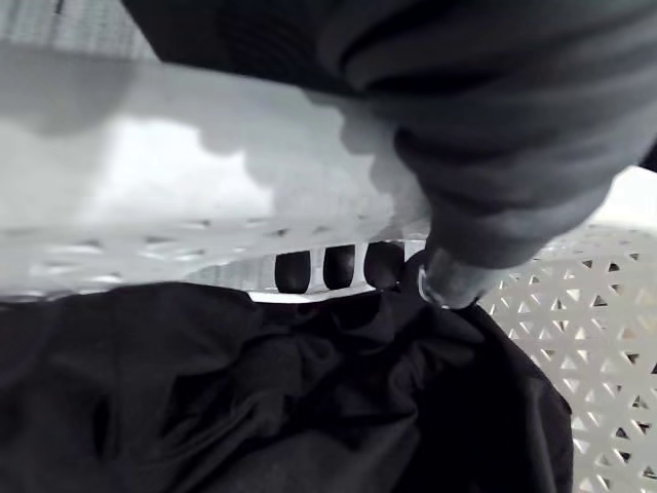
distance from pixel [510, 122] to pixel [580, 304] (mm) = 204
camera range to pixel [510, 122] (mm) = 45
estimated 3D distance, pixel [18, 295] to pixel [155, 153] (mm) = 58
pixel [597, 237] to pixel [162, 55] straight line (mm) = 167
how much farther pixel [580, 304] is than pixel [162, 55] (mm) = 118
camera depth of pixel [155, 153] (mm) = 48
